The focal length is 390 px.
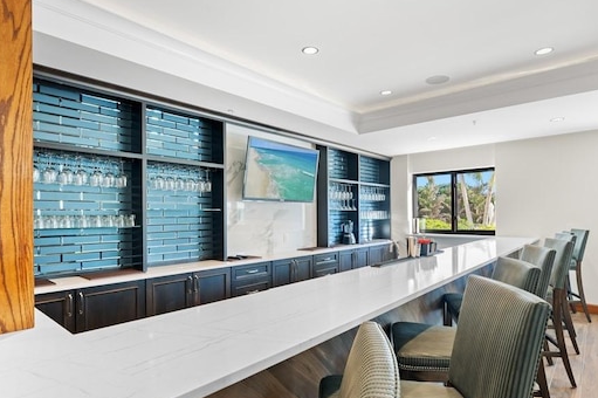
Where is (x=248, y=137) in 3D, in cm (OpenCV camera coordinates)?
(-55, -66, 428)

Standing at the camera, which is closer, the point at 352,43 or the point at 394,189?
the point at 352,43

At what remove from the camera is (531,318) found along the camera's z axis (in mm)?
999

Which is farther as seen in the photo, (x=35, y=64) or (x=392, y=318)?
(x=35, y=64)

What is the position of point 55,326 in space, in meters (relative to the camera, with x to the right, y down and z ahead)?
(-0.78, 0.41, 1.24)

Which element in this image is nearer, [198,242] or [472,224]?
[198,242]

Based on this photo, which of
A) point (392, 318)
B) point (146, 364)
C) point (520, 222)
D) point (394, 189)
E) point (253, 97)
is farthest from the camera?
point (394, 189)

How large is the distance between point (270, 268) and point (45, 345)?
122 inches

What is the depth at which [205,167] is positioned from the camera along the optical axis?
13.0 feet

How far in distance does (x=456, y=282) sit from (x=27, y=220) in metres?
2.86

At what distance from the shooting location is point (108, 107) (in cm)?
326

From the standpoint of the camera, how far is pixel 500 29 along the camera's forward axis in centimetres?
285

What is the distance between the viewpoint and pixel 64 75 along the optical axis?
111 inches

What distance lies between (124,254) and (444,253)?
2.74m

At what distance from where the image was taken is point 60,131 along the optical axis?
296cm

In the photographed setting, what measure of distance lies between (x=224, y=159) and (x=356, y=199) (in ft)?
8.77

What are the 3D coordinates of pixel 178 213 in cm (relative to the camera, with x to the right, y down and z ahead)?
(-116, 14, 376)

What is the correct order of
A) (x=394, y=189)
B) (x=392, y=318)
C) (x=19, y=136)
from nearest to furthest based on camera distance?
(x=19, y=136), (x=392, y=318), (x=394, y=189)

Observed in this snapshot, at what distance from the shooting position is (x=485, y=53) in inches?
127

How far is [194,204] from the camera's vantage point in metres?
3.89

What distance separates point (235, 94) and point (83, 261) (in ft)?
6.02

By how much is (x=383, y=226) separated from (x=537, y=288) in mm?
4874

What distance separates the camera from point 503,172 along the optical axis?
5645mm
